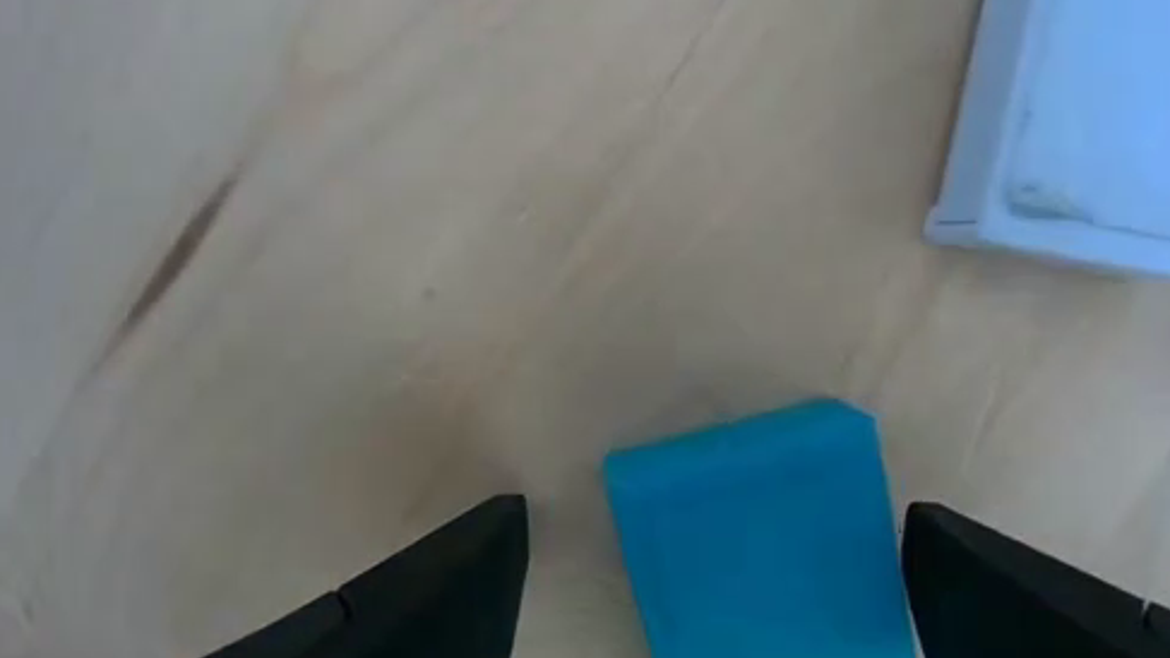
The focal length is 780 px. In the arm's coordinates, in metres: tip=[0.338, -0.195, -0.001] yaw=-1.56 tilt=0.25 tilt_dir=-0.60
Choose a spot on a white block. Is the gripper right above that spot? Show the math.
White block: pixel (1130, 44)
Spot straight below the gripper: (710, 532)
Offset right in the image ≈ 0.046 m
Offset up in the image ≈ 0.063 m
Image right, in the arm's axes = (cos(yaw), sin(yaw)) = (cos(-1.56), sin(-1.56)) = (0.011, -1.000)
Image up, in the arm's axes = (-sin(yaw), cos(yaw)) = (1.000, 0.011)
Move = offset right × image right + offset up × image up = 0.046 × (0.011, -1.000) + 0.063 × (1.000, 0.011) = (0.064, -0.045) m
Target = tip + move = (0.338, -0.195) + (0.064, -0.045) = (0.402, -0.240) m
Distance to move = √(0.064² + (-0.045)²) = 0.078 m
Lined up (within 0.02 m)? 0.078 ≥ 0.02, so no
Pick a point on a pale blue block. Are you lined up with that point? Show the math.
Pale blue block: pixel (753, 510)
Spot straight below the gripper: (710, 532)
Offset right in the image ≈ 0.003 m
Offset up in the image ≈ 0.006 m
Image right, in the arm's axes = (cos(yaw), sin(yaw)) = (cos(-1.56), sin(-1.56)) = (0.011, -1.000)
Image up, in the arm's axes = (-sin(yaw), cos(yaw)) = (1.000, 0.011)
Move = offset right × image right + offset up × image up = 0.003 × (0.011, -1.000) + 0.006 × (1.000, 0.011) = (0.006, -0.003) m
Target = tip + move = (0.338, -0.195) + (0.006, -0.003) = (0.344, -0.198) m
Distance to move = √(0.006² + (-0.003)²) = 0.007 m
Lined up (within 0.02 m)? 0.007 < 0.02, so yes
